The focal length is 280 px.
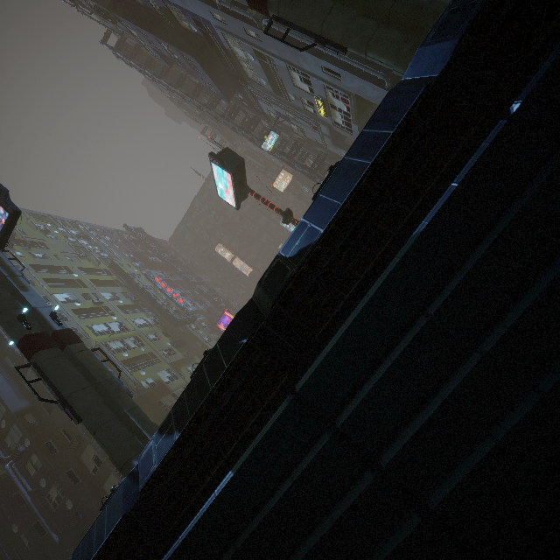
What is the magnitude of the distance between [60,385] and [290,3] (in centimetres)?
1705

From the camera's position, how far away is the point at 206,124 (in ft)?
174

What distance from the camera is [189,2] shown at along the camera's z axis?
18766 mm

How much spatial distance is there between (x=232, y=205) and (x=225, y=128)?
3945cm

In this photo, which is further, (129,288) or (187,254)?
(187,254)

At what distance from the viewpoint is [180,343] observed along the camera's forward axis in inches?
1555

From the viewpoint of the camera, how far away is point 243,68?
76.1 ft

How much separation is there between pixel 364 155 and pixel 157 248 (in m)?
61.9

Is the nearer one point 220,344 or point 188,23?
point 220,344

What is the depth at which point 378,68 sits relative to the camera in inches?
568

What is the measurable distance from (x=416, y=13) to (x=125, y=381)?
109 feet

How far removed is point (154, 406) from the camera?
27.5 meters

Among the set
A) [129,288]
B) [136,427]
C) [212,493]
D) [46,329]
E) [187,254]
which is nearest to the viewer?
[212,493]

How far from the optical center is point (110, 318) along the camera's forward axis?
114 ft

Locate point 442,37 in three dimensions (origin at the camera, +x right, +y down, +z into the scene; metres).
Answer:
(3.13, -4.68, 5.40)

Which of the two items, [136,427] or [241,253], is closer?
[136,427]

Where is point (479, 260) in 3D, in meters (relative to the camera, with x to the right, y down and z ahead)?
(3.18, -0.31, 4.47)

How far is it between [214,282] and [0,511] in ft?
172

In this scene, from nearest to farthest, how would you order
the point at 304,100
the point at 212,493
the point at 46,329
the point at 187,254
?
the point at 212,493, the point at 46,329, the point at 304,100, the point at 187,254

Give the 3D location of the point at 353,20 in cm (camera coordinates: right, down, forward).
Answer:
(250, -877, 946)

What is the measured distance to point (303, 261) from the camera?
19.3 ft

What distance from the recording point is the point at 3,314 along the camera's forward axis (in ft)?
41.3

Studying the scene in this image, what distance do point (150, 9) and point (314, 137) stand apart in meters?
17.6
